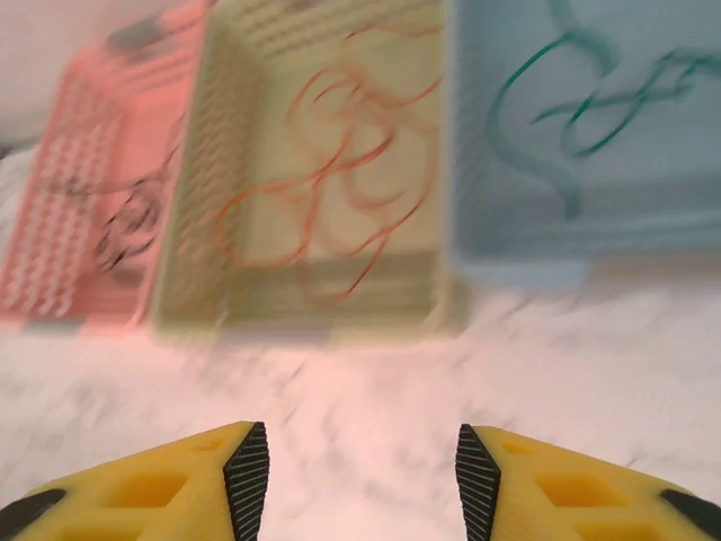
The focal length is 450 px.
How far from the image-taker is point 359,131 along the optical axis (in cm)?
37.1

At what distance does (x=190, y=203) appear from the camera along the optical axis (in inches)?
13.47

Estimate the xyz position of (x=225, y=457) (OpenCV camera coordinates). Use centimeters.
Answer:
(-2.2, 3.1, 7.4)

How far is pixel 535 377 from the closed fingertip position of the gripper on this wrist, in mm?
206

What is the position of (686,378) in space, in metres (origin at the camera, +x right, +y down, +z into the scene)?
(0.175, 0.056, 0.236)

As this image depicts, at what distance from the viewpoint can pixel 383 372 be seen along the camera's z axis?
31.0cm

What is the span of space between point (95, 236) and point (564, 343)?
0.474 meters

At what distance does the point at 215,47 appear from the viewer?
1.240 feet

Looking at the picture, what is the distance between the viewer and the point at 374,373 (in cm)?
31.3

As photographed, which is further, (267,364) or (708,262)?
(267,364)

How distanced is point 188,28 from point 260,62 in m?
0.070

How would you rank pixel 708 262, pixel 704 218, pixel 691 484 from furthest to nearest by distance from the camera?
pixel 704 218
pixel 691 484
pixel 708 262

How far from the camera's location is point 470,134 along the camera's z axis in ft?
0.896

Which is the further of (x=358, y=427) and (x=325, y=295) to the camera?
(x=325, y=295)

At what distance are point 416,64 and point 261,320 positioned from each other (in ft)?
0.804

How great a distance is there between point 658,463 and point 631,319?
0.252 ft

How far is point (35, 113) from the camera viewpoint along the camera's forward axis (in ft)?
2.014

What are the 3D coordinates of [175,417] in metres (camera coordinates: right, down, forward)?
(-0.159, 0.123, 0.379)

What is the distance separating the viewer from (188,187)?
0.342 metres

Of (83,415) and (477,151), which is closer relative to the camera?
(477,151)

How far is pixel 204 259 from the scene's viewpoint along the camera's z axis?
350mm

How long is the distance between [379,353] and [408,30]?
0.886ft

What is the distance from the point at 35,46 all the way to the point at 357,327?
0.520m

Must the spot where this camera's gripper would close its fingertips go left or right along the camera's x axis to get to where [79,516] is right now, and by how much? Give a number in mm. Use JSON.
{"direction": "left", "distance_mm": 38}

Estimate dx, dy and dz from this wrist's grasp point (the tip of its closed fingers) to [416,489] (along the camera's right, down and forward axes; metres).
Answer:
(0.035, 0.101, 0.187)

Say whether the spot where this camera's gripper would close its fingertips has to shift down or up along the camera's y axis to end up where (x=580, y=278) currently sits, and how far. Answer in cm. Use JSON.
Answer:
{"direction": "up", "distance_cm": 3.3}

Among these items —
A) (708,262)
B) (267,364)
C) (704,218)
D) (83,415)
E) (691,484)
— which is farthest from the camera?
(83,415)
